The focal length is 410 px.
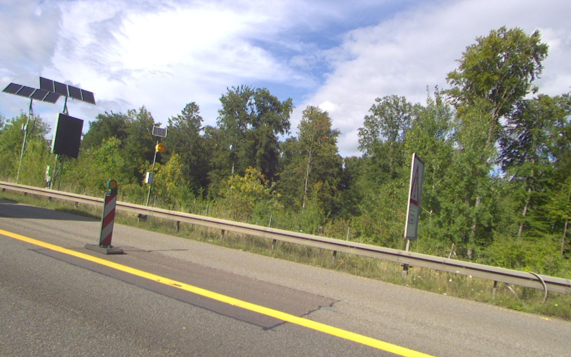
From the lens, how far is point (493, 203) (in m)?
20.5

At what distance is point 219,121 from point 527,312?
7292cm

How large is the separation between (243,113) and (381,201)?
51017 millimetres

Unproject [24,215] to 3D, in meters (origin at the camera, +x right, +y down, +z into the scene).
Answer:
(-8.59, 1.17, 13.34)

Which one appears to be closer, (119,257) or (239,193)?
(119,257)

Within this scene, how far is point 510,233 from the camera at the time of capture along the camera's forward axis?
21.7 m

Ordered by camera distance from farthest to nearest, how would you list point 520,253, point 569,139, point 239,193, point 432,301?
point 569,139, point 239,193, point 520,253, point 432,301

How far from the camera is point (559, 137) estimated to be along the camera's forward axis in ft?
154

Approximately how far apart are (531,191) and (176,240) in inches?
2212

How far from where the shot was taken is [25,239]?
884cm

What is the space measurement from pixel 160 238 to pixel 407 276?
6.97m

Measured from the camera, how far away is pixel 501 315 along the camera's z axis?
24.8 feet

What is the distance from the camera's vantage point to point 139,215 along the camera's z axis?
15.7 meters

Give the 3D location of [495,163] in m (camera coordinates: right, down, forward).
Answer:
(10.45, -0.70, 20.96)

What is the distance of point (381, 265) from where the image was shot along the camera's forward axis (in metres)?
11.3

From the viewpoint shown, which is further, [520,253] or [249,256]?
[520,253]

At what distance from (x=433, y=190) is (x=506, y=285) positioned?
452 inches

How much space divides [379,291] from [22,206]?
49.9 ft

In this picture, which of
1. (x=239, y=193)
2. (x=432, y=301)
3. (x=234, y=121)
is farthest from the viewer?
(x=234, y=121)

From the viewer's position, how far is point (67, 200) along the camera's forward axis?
56.8ft

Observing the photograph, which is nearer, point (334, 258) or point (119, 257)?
point (119, 257)

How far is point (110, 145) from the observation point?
2160 inches

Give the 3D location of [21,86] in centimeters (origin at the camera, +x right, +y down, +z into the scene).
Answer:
(-1577, -531, 2460)
